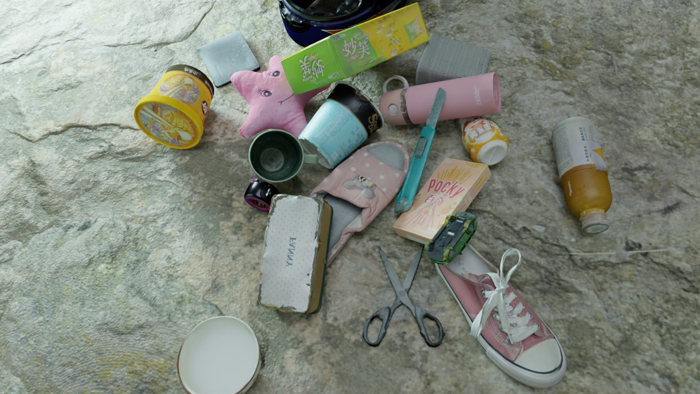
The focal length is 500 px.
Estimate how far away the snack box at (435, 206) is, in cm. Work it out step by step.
Edges: (472, 162), (411, 240)
Physical size across the line of sight ≈ 15.5 cm
Size in pixels = √((472 - 411)² + (240 - 162)²) = 99 px
Distance = focal length × physical size / size in pixels = 500 × 15.5 / 99 = 78.3 cm
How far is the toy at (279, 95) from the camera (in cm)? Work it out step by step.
Edges: (232, 83), (330, 84)
Physical size across the line of sight ≈ 17.7 cm
Size in pixels = √((330 - 232)² + (84 - 83)²) = 98 px
Distance = focal length × physical size / size in pixels = 500 × 17.7 / 98 = 90.3 cm
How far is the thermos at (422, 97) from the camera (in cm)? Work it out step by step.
Edges: (379, 102), (501, 97)
Physical size across the line of sight ≈ 20.5 cm
Size in pixels = √((501 - 379)² + (102 - 97)²) = 122 px
Distance = focal length × physical size / size in pixels = 500 × 20.5 / 122 = 84.0 cm
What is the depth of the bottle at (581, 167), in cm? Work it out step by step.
Edges: (569, 118), (598, 233)
Physical size across the line of sight ≈ 18.4 cm
Size in pixels = √((598 - 569)² + (233 - 118)²) = 119 px
Distance = focal length × physical size / size in pixels = 500 × 18.4 / 119 = 77.3 cm
